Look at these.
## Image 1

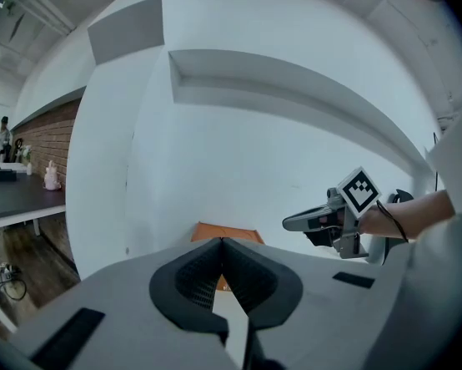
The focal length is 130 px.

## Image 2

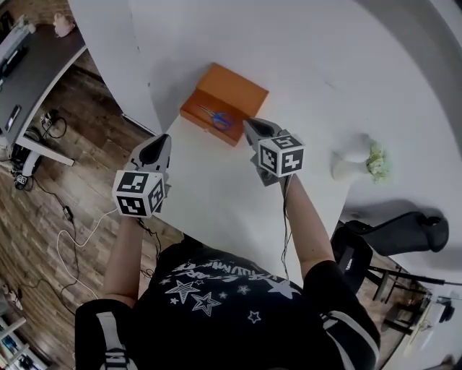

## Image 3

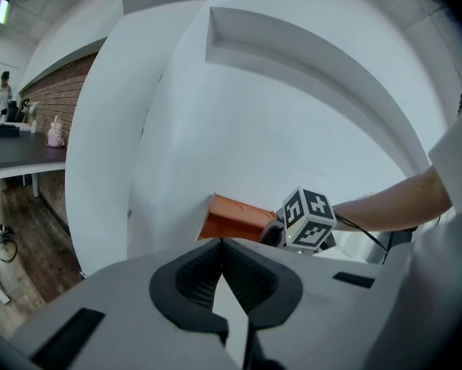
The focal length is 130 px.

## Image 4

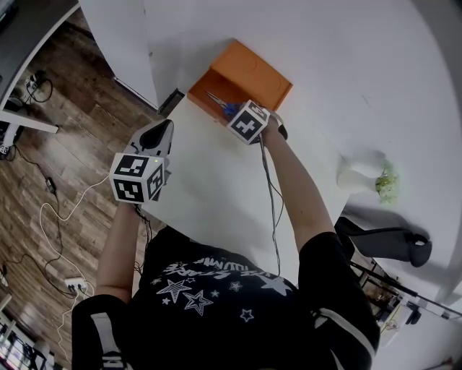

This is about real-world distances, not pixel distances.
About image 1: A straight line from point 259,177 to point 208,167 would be 216mm long.
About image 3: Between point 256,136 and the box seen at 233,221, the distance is 310mm.
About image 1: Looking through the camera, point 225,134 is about 501mm away.
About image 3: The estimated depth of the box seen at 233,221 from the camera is 365mm.
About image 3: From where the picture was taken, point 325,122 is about 433mm away.
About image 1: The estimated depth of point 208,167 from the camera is 508mm.
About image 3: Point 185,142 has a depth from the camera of 446mm.
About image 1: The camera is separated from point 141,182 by 374mm.
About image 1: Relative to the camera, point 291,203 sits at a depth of 539mm.
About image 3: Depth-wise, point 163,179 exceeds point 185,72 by 148mm.
